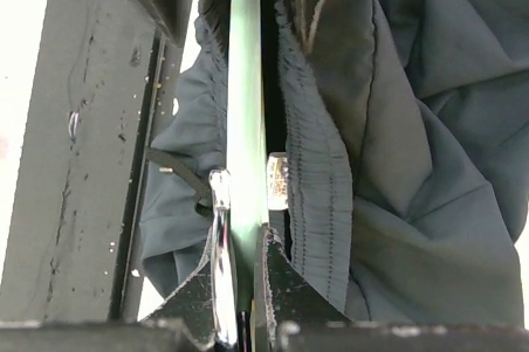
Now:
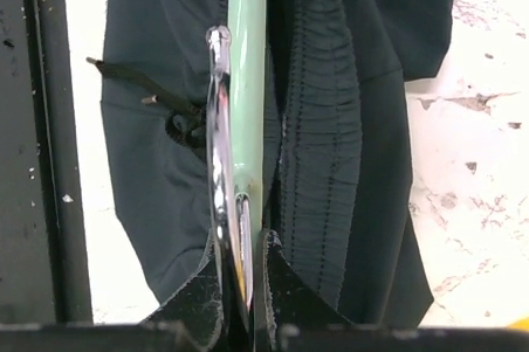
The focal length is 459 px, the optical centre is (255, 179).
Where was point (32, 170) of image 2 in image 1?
[112, 244]
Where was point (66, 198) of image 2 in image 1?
[134, 272]
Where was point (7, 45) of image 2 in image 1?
[121, 138]
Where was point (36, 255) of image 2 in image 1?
[98, 316]
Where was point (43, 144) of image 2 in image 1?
[127, 224]
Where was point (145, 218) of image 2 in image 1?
hidden
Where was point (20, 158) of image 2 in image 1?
[106, 232]
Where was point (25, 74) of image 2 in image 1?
[128, 164]
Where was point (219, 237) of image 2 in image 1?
moved
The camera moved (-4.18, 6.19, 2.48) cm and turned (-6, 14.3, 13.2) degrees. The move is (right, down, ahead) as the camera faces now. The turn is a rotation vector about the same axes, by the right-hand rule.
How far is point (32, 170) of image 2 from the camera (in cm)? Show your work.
Same point in image 1: (112, 244)
Lens distortion: small
With the camera's turn undone = (112, 244) rotated by (6, -14.3, -13.2) degrees = (-7, 248)
Parallax in y = 248 - 170 = 78 px
Pixels from centre = 248 - 179 = 69 px
Depth = (focal length * move down - pixels from centre * move ahead) / parallax = (459 * 6.19 - 69 * 2.48) / 78 = (2841.21 - 171.12) / 78 = 2670.09 / 78 = 34.2 cm
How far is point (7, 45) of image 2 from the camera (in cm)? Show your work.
Same point in image 1: (121, 138)
Lens distortion: small
With the camera's turn undone = (121, 138) rotated by (6, -14.3, -13.2) degrees = (-31, 132)
Parallax in y = 132 - 45 = 87 px
Pixels from centre = 132 - 179 = -47 px
Depth = (focal length * move down - pixels from centre * move ahead) / parallax = (459 * 6.19 - (-47) * 2.48) / 87 = (2841.21 - (-116.56)) / 87 = 2957.77 / 87 = 34.0 cm
